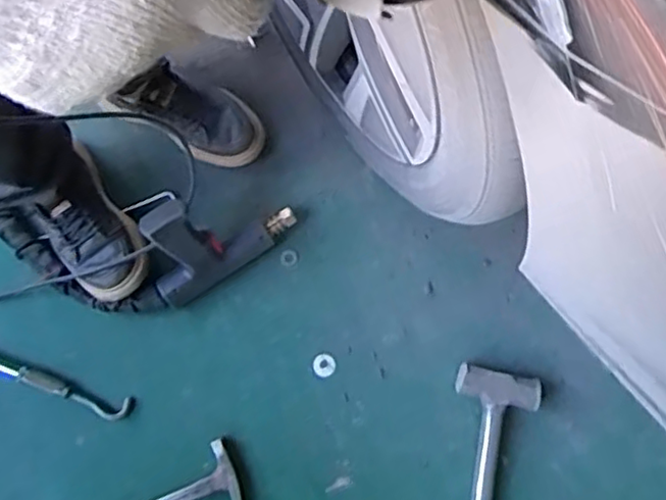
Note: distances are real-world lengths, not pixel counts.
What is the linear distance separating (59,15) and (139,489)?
31.46 inches

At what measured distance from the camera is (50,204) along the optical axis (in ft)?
2.927

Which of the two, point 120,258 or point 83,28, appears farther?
point 120,258

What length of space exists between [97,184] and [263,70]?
0.292 metres

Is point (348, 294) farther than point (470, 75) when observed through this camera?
Yes

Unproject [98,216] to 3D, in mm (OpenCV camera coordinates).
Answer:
(-313, -45, 914)

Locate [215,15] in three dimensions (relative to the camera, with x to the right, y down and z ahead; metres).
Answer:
(-0.043, -0.086, 0.246)

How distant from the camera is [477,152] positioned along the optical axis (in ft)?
1.838

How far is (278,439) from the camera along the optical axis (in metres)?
0.916

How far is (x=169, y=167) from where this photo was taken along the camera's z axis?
3.358 feet

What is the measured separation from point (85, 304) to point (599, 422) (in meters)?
0.711

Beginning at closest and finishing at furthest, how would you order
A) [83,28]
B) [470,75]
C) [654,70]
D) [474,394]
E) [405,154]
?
[83,28], [654,70], [470,75], [405,154], [474,394]

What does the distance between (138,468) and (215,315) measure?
0.219 meters

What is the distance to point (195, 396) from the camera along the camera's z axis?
36.92 inches

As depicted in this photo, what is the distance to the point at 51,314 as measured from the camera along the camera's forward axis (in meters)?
0.975

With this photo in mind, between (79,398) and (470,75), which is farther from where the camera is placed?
(79,398)

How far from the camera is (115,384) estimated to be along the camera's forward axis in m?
0.939

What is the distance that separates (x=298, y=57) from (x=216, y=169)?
0.207 metres

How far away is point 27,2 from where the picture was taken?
217mm

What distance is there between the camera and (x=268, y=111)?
1003mm

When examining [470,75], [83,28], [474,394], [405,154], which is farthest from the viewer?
[474,394]

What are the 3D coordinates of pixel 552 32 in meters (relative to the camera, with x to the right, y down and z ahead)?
(0.108, -0.107, 0.324)

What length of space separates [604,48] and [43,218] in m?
0.805
